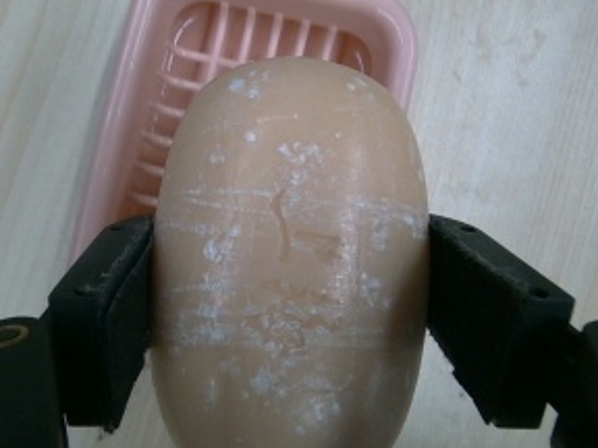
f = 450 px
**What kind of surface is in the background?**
A pale, wood-grained surface

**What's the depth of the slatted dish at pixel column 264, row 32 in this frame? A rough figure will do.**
15 cm

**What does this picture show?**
A black gripper holds a smooth, tan, rounded object that looks like a bar of soap, with a pink slatted tray behind it.

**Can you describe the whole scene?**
Two black gripper fingers hold a tan, oval object with whitish flecks and scratches on its surface, possibly a bar of soap. Behind it is a pink plastic tray with a slatted bottom, resting on a pale surface with a wood grain look.

